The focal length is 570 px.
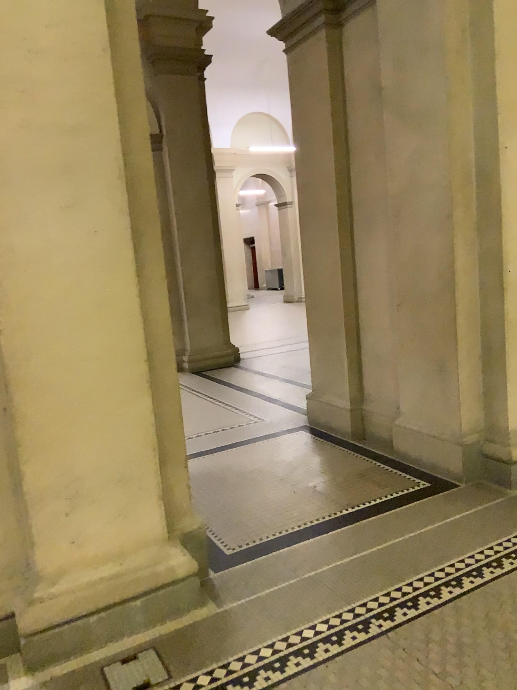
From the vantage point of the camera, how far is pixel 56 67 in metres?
2.08

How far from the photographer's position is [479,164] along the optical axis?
10.8 feet

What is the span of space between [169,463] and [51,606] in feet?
2.32

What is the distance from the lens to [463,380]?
344cm

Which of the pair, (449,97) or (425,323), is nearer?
(449,97)

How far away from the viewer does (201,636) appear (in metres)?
2.22

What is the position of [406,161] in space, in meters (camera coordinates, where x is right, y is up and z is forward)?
(0.92, 1.08, 3.53)

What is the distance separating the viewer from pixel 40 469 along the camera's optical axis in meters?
2.17

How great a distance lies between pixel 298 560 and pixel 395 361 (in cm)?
172

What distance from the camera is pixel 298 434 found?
4.61 meters

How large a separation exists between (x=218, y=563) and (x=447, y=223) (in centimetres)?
227

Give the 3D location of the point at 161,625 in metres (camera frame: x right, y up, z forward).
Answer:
(-0.38, -1.16, 2.30)

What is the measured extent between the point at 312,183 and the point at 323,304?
0.94m

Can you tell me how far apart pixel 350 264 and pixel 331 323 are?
47cm

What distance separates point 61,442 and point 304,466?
2.07 m

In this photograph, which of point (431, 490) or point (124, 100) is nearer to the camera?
point (124, 100)

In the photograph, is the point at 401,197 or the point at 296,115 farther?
the point at 296,115

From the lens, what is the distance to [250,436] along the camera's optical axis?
4.58m

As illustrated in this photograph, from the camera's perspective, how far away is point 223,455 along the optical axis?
421 centimetres

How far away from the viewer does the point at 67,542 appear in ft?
7.31

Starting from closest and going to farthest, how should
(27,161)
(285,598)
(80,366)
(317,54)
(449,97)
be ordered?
(27,161) → (80,366) → (285,598) → (449,97) → (317,54)

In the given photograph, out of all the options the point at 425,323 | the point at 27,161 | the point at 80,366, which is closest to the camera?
the point at 27,161

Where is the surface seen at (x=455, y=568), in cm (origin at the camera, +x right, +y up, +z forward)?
(87, -101, 251)
